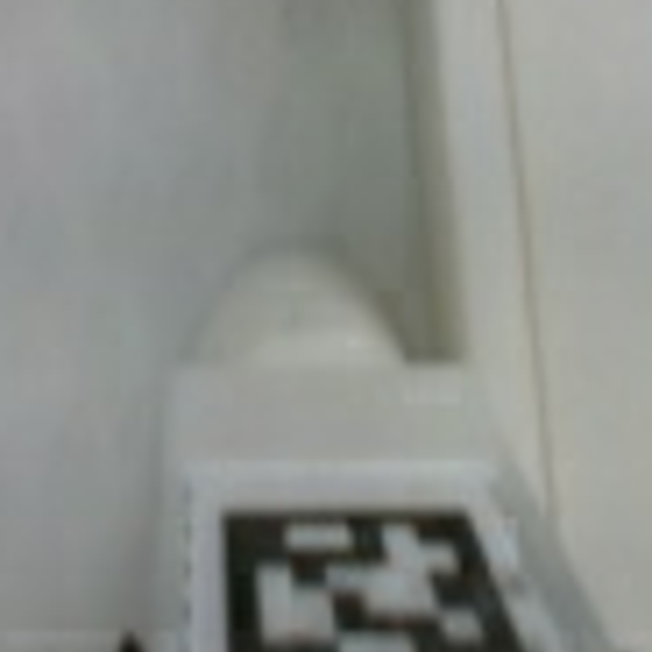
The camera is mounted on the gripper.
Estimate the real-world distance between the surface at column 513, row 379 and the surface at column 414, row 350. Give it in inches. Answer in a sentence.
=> That's roughly 1.0 in.
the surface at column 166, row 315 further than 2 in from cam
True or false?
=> true
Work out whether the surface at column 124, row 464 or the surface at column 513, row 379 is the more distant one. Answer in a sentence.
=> The surface at column 124, row 464 is farther.
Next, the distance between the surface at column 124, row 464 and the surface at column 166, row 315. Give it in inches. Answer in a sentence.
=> I get 0.5 in.
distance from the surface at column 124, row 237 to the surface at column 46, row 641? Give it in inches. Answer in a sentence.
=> The distance is about 1.2 in.
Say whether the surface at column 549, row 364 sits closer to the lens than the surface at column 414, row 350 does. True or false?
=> true
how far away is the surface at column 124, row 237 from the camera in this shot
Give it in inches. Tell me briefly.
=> Depth: 5.4 in.
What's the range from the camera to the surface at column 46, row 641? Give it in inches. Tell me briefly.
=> Maybe 5.6 in.
